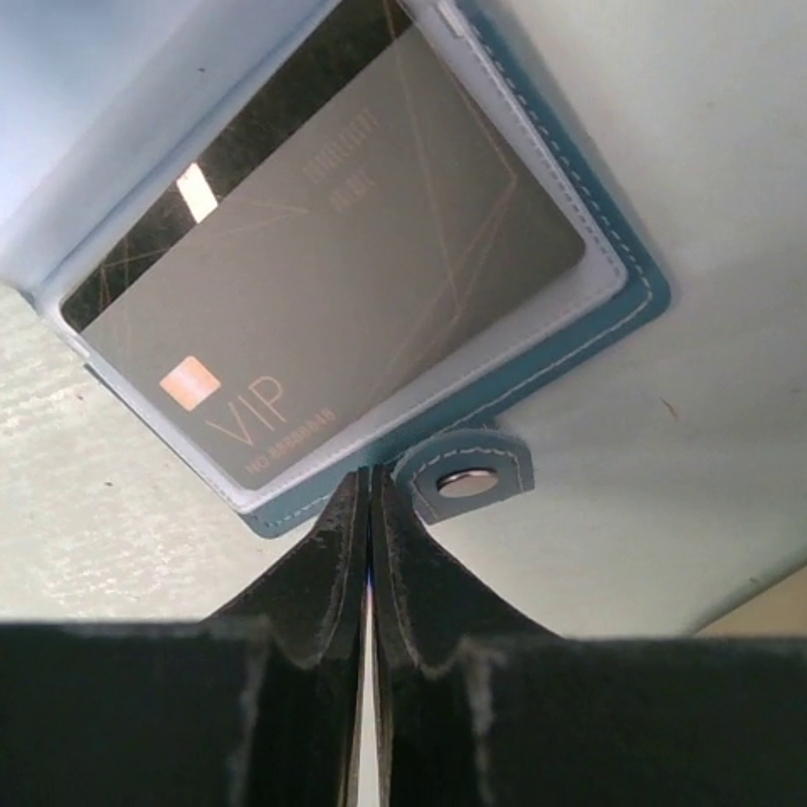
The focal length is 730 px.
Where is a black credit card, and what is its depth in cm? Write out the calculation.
Location: (357, 227)
Opposite edges: (215, 140), (407, 383)
Apparent size = √((407 - 215)² + (383 - 140)²) = 310 px
Physical size ≈ 5.3 cm
Distance from the camera = focal length · physical size / apparent size = 730 · 5.3 / 310 = 12.5 cm
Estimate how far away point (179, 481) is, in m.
0.172
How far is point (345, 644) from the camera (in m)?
0.071
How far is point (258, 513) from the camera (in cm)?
16.1
